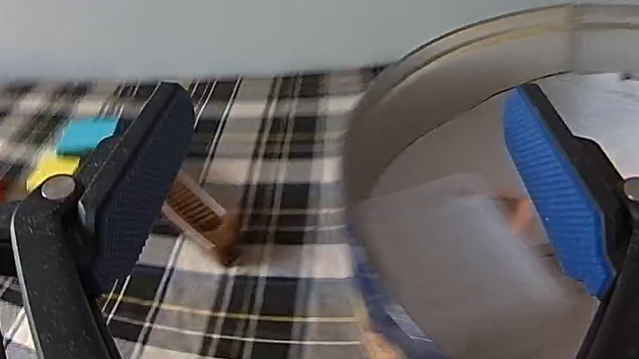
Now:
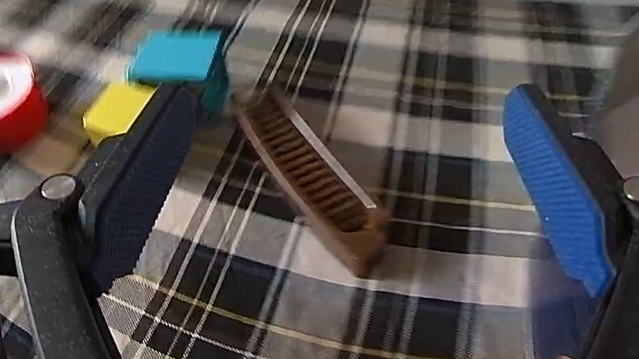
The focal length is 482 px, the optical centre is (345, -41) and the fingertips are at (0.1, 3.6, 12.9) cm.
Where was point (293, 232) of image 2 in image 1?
[178, 243]
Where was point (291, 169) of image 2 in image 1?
[172, 201]
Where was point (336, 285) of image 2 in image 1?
[208, 274]
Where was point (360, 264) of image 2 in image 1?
[223, 258]
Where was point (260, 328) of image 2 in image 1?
[154, 307]
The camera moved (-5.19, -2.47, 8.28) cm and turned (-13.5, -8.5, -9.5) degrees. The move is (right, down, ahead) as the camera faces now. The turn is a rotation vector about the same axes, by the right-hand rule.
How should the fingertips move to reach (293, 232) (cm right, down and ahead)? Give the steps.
Same point in image 1: (178, 243)
Lens distortion: too large to triangulate
Depth by eye ≈ 16.5 cm
Right of the camera ≈ -2.0 cm
Down from the camera ≈ 10.6 cm
From the fingertips = (right, down, depth) − fingertips = (-2.0, 10.6, 16.5) − (0.1, 3.6, 12.9) = (-2.1, 7.0, 3.6) cm
Between the fingers? no
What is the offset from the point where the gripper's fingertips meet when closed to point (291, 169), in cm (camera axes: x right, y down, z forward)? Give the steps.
Same point in image 1: (172, 201)
Lens distortion: too large to triangulate
Depth by eye ≈ 16.8 cm
Right of the camera ≈ -2.1 cm
Down from the camera ≈ 7.9 cm
From the fingertips = (right, down, depth) − fingertips = (-2.1, 7.9, 16.8) − (0.1, 3.6, 12.9) = (-2.2, 4.3, 3.9) cm
Between the fingers? no
